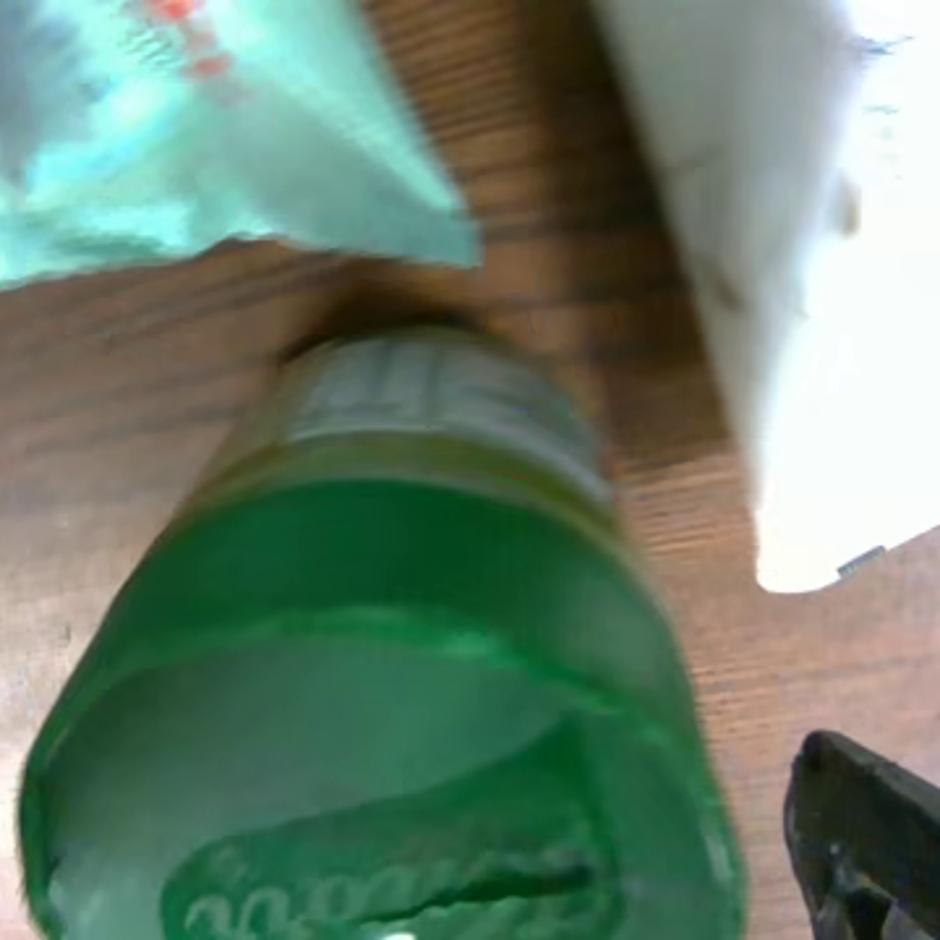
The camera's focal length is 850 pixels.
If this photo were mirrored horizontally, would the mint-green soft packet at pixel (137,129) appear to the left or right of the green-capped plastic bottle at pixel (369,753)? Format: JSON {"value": "right"}
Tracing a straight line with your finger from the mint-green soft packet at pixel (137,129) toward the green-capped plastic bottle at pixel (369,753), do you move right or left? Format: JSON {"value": "right"}
